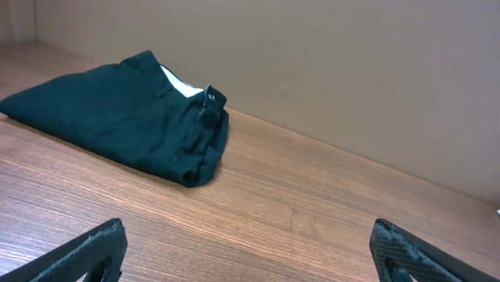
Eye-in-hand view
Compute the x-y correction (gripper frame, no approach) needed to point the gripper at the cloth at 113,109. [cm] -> left 20.4 / down 5.0
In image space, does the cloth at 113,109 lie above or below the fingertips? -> above
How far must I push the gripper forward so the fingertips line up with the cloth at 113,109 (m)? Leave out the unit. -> 0.288
